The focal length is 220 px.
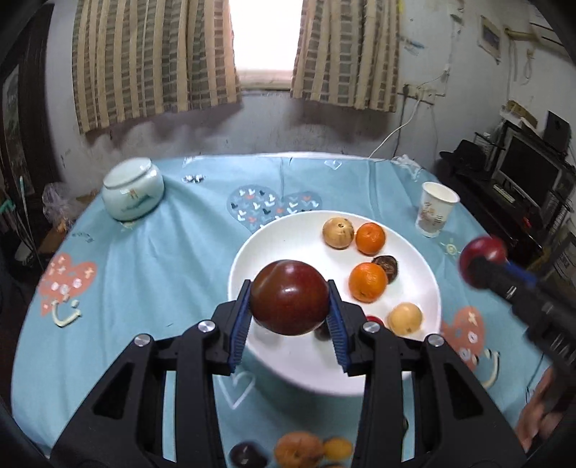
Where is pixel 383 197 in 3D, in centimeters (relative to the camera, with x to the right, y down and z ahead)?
(20.4, -6.6, 43.8)

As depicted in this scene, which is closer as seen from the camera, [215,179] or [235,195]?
[235,195]

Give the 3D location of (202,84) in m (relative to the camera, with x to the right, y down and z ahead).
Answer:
(-0.328, -0.549, 0.670)

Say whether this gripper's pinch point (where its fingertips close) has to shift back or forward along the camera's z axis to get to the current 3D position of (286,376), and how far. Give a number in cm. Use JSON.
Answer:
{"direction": "forward", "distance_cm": 2.5}

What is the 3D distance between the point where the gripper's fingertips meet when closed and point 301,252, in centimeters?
17.6

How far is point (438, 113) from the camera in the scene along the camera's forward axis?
2.919 ft

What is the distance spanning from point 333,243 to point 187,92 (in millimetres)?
764

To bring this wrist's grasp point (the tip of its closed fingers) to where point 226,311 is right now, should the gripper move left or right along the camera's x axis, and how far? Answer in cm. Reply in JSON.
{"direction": "left", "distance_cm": 2.7}

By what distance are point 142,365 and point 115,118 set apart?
3.682 feet

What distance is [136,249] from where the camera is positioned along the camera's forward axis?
0.292 metres

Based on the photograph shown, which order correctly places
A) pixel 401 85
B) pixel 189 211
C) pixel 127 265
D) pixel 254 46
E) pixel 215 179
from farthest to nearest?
pixel 401 85 > pixel 254 46 > pixel 215 179 > pixel 189 211 > pixel 127 265

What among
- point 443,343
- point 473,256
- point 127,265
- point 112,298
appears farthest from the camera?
point 127,265

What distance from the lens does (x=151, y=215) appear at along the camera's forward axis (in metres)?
0.359

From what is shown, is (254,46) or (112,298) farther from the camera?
(254,46)

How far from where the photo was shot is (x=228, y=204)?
1.256 ft

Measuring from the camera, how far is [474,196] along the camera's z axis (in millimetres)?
790

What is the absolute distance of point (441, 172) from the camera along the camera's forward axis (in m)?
1.063

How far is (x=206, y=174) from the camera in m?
0.449

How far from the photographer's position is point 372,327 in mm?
75

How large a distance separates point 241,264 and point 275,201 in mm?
175

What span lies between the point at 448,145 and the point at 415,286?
1230mm

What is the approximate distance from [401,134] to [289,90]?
0.606 m

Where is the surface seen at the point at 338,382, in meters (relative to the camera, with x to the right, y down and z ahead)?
(0.046, 0.140, 0.161)

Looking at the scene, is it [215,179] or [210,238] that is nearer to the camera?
[210,238]

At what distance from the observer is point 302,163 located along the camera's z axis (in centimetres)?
50.0

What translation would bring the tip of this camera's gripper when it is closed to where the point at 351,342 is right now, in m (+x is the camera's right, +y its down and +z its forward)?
(0.024, 0.008, -0.058)

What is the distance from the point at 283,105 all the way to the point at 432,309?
936 millimetres
